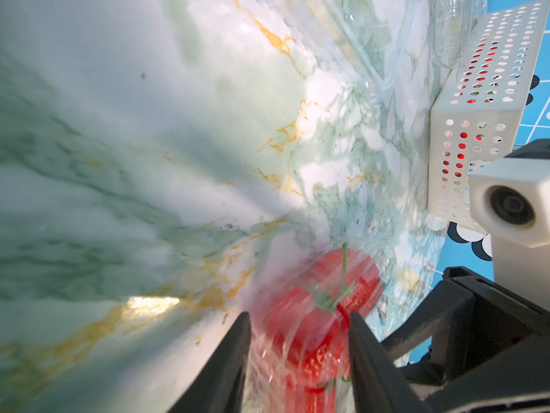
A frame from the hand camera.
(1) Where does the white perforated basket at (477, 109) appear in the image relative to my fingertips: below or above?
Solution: The white perforated basket at (477, 109) appears above the fingertips in the image.
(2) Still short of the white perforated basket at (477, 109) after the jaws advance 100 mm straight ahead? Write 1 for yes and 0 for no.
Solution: 1
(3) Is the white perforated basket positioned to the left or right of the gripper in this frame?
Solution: Going by the photo, right.
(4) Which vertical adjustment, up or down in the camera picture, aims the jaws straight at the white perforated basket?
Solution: Looks like up.
